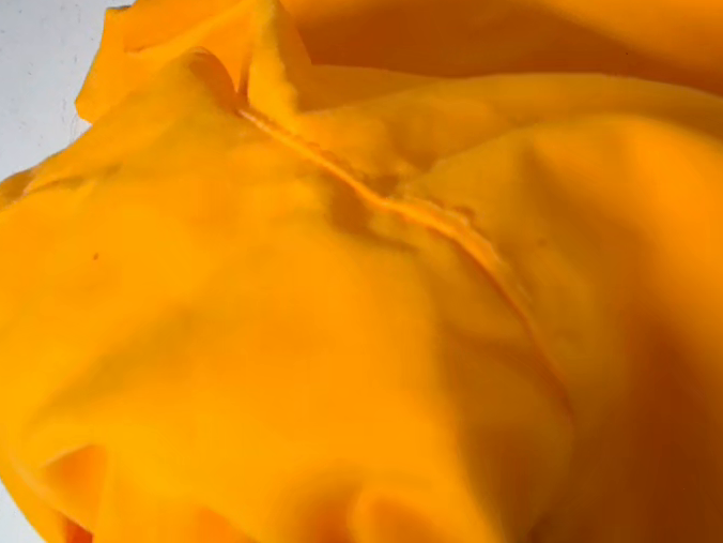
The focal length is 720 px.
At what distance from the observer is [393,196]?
0.335 ft

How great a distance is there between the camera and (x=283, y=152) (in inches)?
4.40

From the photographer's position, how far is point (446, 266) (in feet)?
0.311

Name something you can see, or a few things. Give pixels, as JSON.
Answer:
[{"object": "orange shorts", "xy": [595, 63]}]

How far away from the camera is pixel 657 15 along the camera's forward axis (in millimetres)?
184

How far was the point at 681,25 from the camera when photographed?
180mm

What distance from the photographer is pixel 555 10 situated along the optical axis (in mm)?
200

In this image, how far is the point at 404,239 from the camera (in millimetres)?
97

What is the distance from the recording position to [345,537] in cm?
8.0
